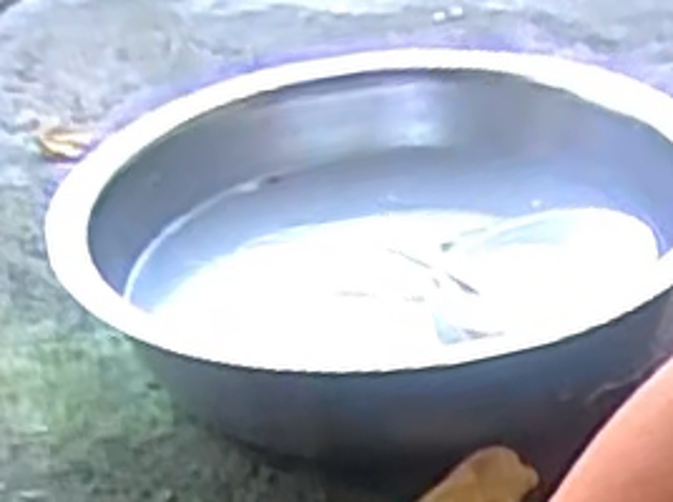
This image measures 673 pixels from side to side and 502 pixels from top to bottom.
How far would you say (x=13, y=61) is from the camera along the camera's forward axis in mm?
1249

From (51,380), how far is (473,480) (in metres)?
0.28

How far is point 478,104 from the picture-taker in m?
0.91

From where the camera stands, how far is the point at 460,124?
916 millimetres

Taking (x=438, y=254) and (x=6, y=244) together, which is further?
(x=6, y=244)

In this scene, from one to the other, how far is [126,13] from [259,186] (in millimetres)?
459

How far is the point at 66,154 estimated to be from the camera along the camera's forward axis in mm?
1086

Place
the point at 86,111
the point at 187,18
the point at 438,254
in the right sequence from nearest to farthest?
the point at 438,254
the point at 86,111
the point at 187,18

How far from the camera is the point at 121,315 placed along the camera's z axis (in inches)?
27.45

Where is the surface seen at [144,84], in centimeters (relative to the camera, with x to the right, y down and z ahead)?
(-15.6, -13.7, 120.8)

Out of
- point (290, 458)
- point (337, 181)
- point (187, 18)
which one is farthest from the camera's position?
point (187, 18)

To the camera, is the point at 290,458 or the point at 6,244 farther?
the point at 6,244

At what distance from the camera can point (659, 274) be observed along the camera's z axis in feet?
2.25

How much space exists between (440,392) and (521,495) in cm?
9.0

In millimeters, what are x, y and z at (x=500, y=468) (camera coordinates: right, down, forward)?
(80, 105, 703)

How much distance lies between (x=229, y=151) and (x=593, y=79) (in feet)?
0.74

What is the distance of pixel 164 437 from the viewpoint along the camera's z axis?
77.9 cm

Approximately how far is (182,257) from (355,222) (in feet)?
0.38

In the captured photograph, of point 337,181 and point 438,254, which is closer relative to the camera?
point 438,254

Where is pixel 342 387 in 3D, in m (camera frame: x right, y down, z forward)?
(0.003, 0.060, 0.640)

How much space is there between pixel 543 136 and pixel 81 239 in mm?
294

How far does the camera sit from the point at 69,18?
51.81 inches

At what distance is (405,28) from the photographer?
1259 millimetres
